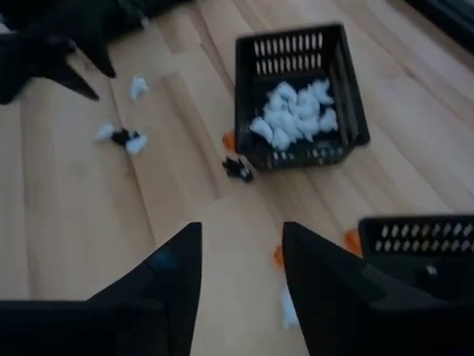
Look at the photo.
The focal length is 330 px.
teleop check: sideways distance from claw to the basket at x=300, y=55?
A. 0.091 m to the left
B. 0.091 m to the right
B

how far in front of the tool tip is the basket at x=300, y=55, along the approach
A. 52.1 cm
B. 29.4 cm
B

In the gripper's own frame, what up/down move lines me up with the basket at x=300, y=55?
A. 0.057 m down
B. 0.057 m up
B

